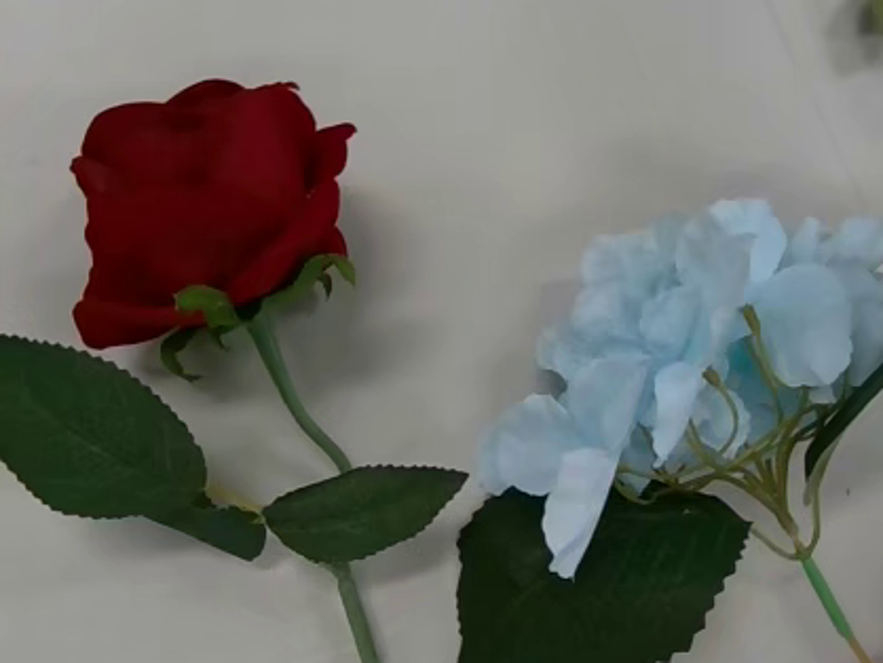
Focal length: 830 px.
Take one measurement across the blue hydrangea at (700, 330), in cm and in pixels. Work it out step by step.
Actual span ≈ 15.2 cm
Edge pixels: (480, 477), (868, 218)
Apparent span = √((868 − 480)² + (477 − 218)²) = 467 px
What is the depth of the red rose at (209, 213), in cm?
21.0
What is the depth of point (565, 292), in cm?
31.2
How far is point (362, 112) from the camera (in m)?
0.305
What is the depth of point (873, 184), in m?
0.359
